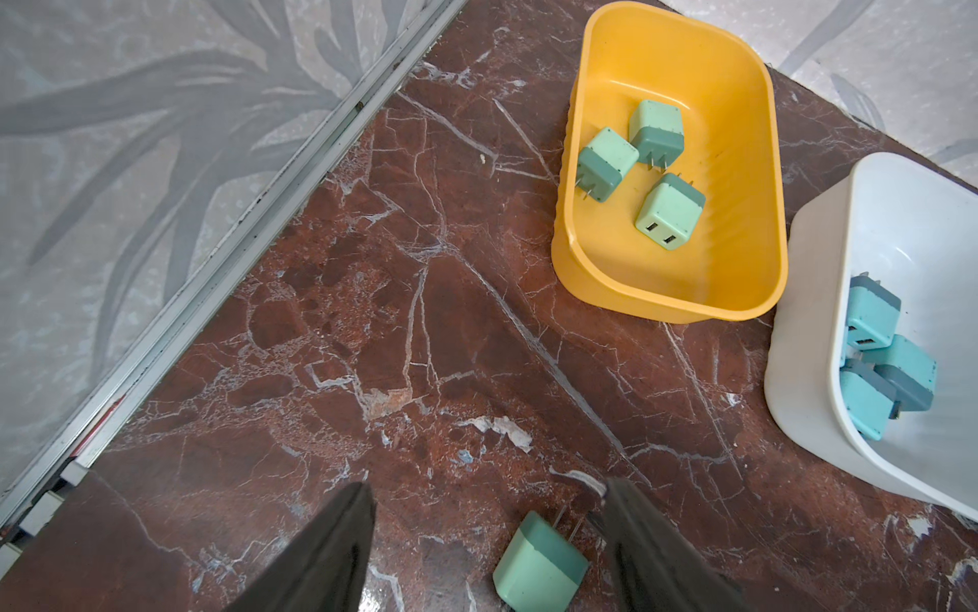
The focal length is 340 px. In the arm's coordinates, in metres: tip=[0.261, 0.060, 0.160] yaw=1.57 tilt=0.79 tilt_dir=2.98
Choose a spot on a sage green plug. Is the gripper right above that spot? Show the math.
Sage green plug: at (670, 211)
Spot straight below the gripper: (454, 452)
Offset right in the image: about 0.170 m
Offset up in the image: about 0.170 m
Image right, in the arm's axes = (cos(yaw), sin(yaw)) = (cos(1.57), sin(1.57)) = (0.001, 1.000)
Image up, in the arm's axes = (-sin(yaw), cos(yaw)) = (-1.000, 0.001)
Move = offset right * image right + offset up * image up = 0.170 * (0.001, 1.000) + 0.170 * (-1.000, 0.001) = (-0.170, 0.170) m
Target = tip + move = (0.261, 0.060) + (-0.170, 0.170) = (0.091, 0.230) m
Length of the move = sqrt((-0.170)^2 + 0.170^2) = 0.240 m
Lined up (within 0.02 m)? 0.240 >= 0.02, so no
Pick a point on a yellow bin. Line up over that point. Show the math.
Yellow bin: at (653, 54)
Spot straight below the gripper: (454, 452)
Offset right in the image: about 0.173 m
Offset up in the image: about 0.316 m
Image right, in the arm's axes = (cos(yaw), sin(yaw)) = (cos(1.57), sin(1.57)) = (0.001, 1.000)
Image up, in the arm's axes = (-sin(yaw), cos(yaw)) = (-1.000, 0.001)
Move = offset right * image right + offset up * image up = 0.173 * (0.001, 1.000) + 0.316 * (-1.000, 0.001) = (-0.316, 0.173) m
Target = tip + move = (0.261, 0.060) + (-0.316, 0.173) = (-0.055, 0.233) m
Length of the move = sqrt((-0.316)^2 + 0.173^2) = 0.360 m
Lined up to begin with (within 0.02 m)? 0.360 >= 0.02, so no
